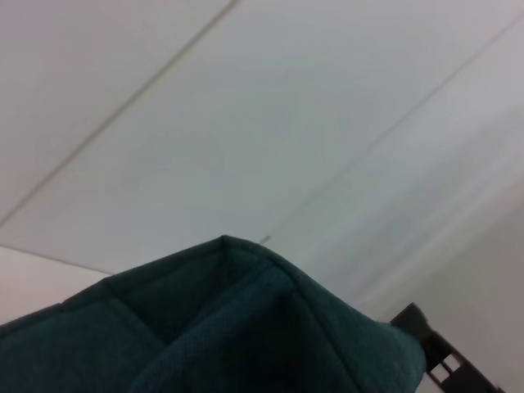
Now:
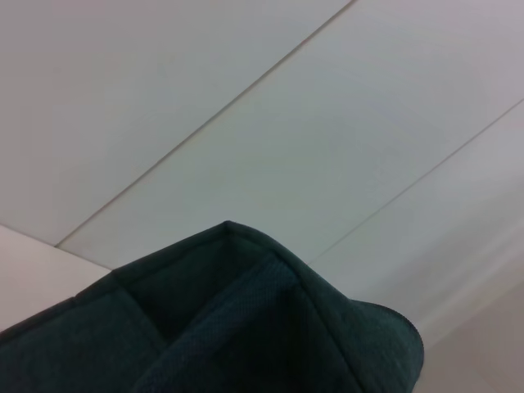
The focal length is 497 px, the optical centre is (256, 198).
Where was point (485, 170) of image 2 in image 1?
[447, 128]
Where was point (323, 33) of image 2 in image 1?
out of view
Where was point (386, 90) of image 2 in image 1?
[342, 49]
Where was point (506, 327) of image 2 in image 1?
[471, 279]
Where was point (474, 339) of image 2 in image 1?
[440, 291]
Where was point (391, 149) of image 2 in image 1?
[351, 112]
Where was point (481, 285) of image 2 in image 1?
[446, 240]
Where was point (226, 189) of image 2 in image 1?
[174, 166]
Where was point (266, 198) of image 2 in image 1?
[220, 172]
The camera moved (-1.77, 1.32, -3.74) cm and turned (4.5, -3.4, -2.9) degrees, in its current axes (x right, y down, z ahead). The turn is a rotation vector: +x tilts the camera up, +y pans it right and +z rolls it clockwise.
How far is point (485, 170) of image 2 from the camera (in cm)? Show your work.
In image 1: (447, 128)
Lens distortion: small
With the camera's turn undone = (447, 128) rotated by (-4.5, 3.4, 2.9) degrees = (483, 177)
Shift in y = 177 - 170 = 7 px, too small to triangulate
Estimated depth ≈ 80.3 cm
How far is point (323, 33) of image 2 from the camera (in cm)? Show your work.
In image 1: out of view, so can't triangulate
Estimated depth ≈ 43.4 cm
